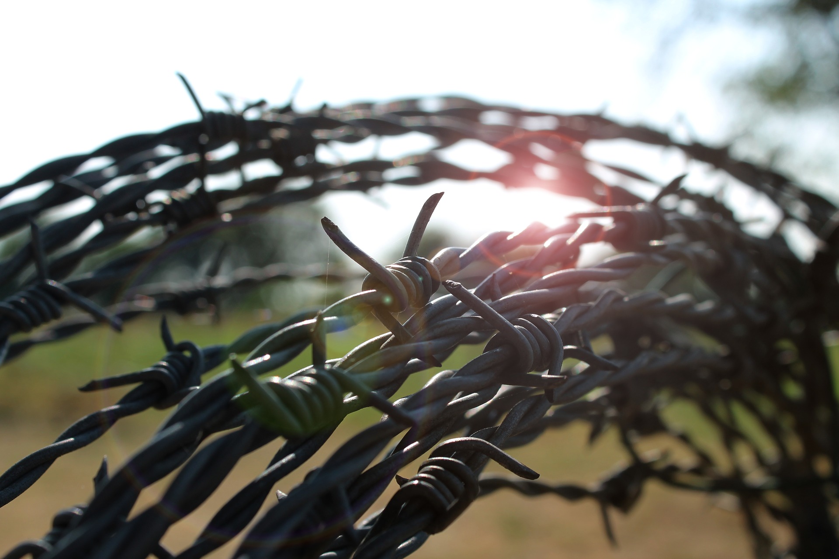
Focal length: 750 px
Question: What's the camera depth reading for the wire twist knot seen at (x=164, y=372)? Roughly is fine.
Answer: The camera is 0.16 metres from the wire twist knot seen at (x=164, y=372).

